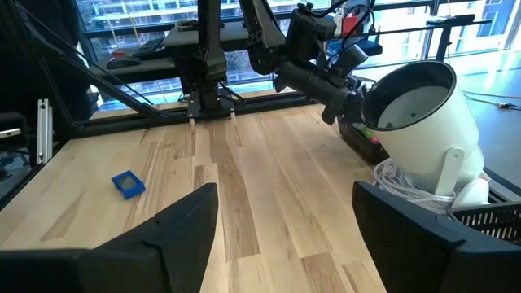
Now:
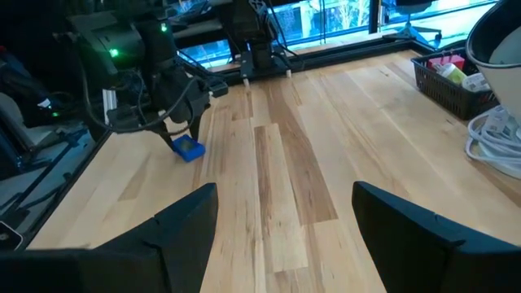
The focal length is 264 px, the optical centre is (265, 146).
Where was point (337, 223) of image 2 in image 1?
[259, 258]
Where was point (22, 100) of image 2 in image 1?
out of view
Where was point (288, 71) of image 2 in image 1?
[232, 113]
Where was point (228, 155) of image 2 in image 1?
[166, 193]
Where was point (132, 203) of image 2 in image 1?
[57, 244]
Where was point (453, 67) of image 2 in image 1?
hidden
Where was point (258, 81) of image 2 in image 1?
[203, 121]
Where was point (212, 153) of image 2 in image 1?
[150, 191]
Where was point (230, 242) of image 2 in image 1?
hidden
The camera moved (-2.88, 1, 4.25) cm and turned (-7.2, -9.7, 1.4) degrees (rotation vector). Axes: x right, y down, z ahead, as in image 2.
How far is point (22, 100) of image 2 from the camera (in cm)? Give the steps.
Match in image 1: out of view, so can't triangulate
Depth ~ 64.6 cm
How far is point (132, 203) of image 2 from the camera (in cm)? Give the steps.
Match in image 1: (57, 244)
Lens distortion: small
Without the rotation = (57, 244) rotated by (7.2, 9.7, -1.4) degrees = (129, 204)
Shift in x = 129 - 132 = -3 px, too small to triangulate
Depth ~ 37.5 cm
